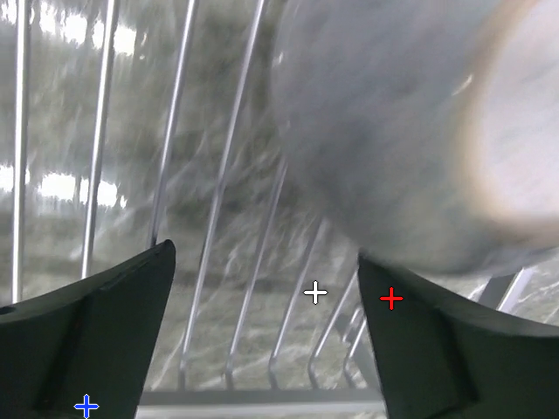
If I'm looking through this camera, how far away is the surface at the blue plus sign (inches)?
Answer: 3.3 inches
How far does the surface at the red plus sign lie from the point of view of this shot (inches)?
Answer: 4.1 inches
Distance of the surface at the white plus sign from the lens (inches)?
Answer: 9.0 inches
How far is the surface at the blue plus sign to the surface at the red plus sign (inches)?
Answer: 3.5 inches
